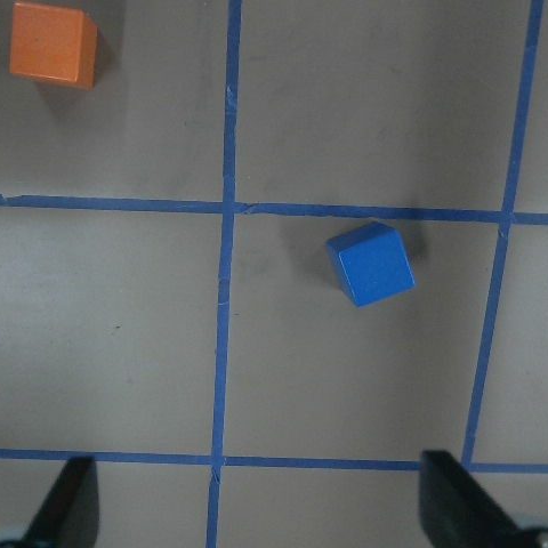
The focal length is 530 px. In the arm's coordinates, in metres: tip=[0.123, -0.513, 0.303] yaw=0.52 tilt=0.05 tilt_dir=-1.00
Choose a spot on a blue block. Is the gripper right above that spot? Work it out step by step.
Blue block: at (369, 257)
Where the gripper would land: (229, 284)
Gap right in the image ≈ 0.107 m
Gap up in the image ≈ 0.028 m
Image right, in the arm's axes = (cos(yaw), sin(yaw)) = (cos(0.52), sin(0.52)) = (0.868, 0.497)
Image up, in the arm's axes = (-sin(yaw), cos(yaw)) = (-0.497, 0.868)
Move = gap right × image right + gap up × image up = 0.107 × (0.868, 0.497) + 0.028 × (-0.497, 0.868) = (0.079, 0.077) m
New position = tip + move = (0.123, -0.513) + (0.079, 0.077) = (0.202, -0.436) m
Distance to move = √(0.079² + 0.077²) = 0.110 m
Lined up (within 0.02 m)? 0.110 ≥ 0.02, so no
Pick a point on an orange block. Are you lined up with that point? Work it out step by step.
Orange block: at (55, 39)
Where the gripper would land: (229, 284)
Gap right in the image ≈ -0.120 m
Gap up in the image ≈ 0.189 m
Image right, in the arm's axes = (cos(yaw), sin(yaw)) = (cos(0.52), sin(0.52)) = (0.868, 0.497)
Image up, in the arm's axes = (-sin(yaw), cos(yaw)) = (-0.497, 0.868)
Move = gap right × image right + gap up × image up = -0.120 × (0.868, 0.497) + 0.189 × (-0.497, 0.868) = (-0.198, 0.104) m
New position = tip + move = (0.123, -0.513) + (-0.198, 0.104) = (-0.075, -0.409) m
Distance to move = √((-0.198)² + 0.104²) = 0.224 m
Lined up (within 0.02 m)? 0.224 ≥ 0.02, so no
